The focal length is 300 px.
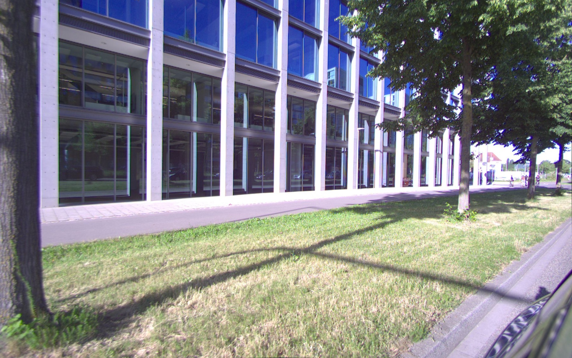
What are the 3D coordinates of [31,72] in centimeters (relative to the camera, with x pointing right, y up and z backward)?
(-184, 72, -216)

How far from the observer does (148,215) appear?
9.50m

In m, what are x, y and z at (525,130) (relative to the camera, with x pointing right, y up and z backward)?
(11.91, 2.11, -14.45)

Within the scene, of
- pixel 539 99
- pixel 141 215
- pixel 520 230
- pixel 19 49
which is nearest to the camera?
pixel 19 49

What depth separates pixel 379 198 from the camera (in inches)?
629

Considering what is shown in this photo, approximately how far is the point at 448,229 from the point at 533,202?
10.4m

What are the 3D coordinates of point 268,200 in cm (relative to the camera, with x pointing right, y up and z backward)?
(-65, -112, -1403)

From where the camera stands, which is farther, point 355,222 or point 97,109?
point 97,109

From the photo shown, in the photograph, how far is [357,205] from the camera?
12129 millimetres

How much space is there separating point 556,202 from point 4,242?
20.3 meters

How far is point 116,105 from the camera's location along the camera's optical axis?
1412cm

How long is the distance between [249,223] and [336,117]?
17831mm

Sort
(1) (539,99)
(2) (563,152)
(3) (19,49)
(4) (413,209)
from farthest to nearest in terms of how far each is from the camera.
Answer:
(2) (563,152)
(1) (539,99)
(4) (413,209)
(3) (19,49)

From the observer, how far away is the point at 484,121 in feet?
50.8

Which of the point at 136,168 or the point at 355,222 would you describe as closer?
the point at 355,222

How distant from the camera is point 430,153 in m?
35.9

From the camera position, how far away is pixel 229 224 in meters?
8.40

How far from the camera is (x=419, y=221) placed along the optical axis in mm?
8282

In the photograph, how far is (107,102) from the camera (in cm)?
1373

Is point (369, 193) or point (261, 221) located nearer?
point (261, 221)

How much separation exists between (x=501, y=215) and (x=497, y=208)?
7.32ft

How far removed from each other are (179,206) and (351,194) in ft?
34.2

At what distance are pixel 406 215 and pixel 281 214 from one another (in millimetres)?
4091
